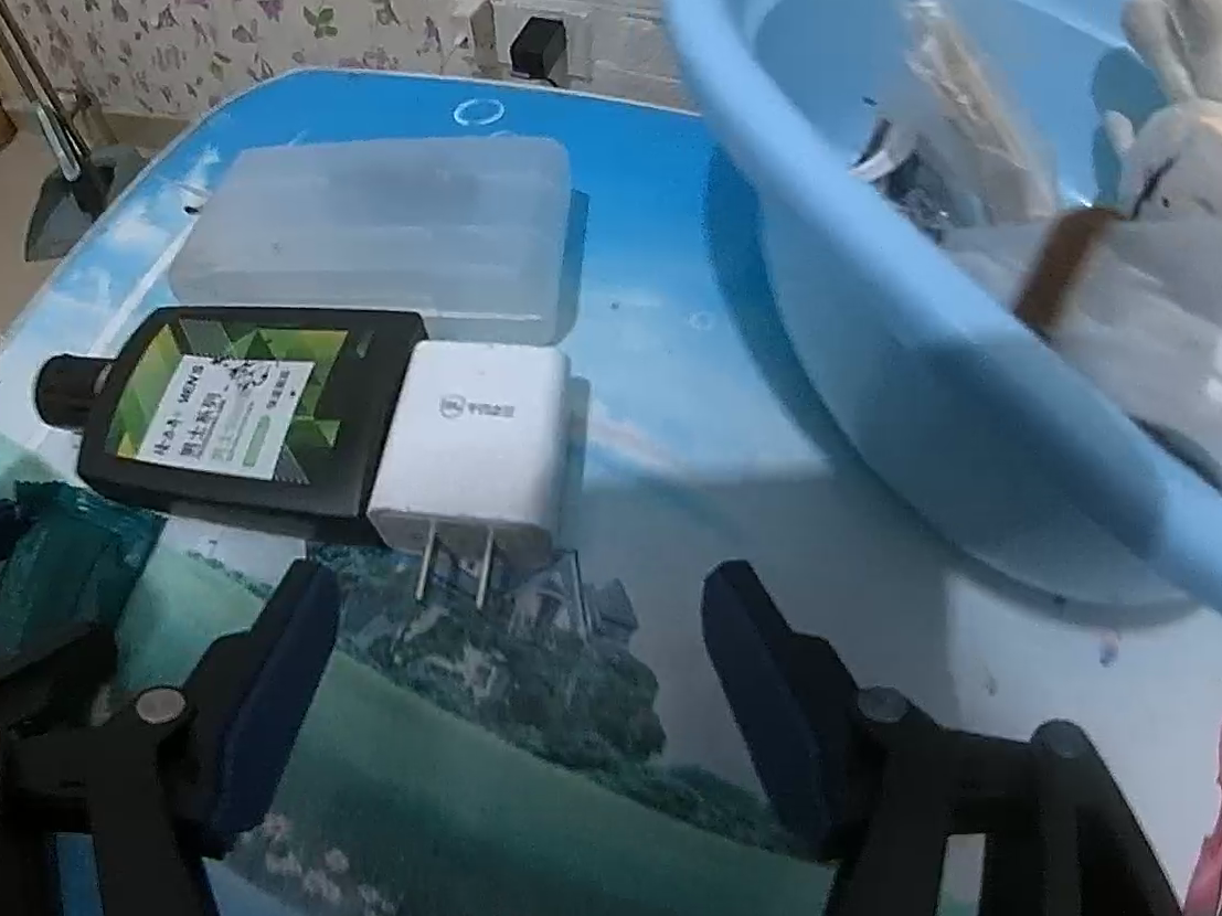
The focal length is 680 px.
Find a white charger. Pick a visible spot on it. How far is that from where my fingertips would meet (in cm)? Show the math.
Where the fingertips would meet: pixel (526, 578), depth ≈ 12.9 cm
White charger: pixel (470, 476), depth ≈ 13.7 cm
Forward = object depth - fingertip depth = 13.7 - 12.9 = 0.8 cm
Right of the fingertips ≈ -1.1 cm
Down from the fingertips ≈ -1.9 cm
Total distance = √(forward² + right² + down²) = √(0.8² + (-1.1)² + (-1.9)²) = 2.3 cm
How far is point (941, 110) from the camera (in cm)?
13.6
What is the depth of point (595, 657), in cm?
13.9
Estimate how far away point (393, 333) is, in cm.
16.3
